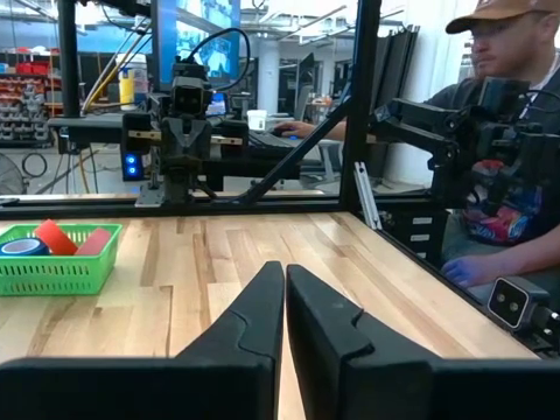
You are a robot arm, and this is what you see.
(1) Which is at less depth: the spot at (x=96, y=217) or the spot at (x=20, y=111)?
Solution: The spot at (x=96, y=217)
(2) The spot at (x=47, y=235) vs the spot at (x=452, y=350): is the first one nearer the camera?
Solution: Nope
(3) How much distance lies between the spot at (x=452, y=350) and the spot at (x=20, y=111), point to point? (in cm) Roughly is fine.
Solution: About 352 cm
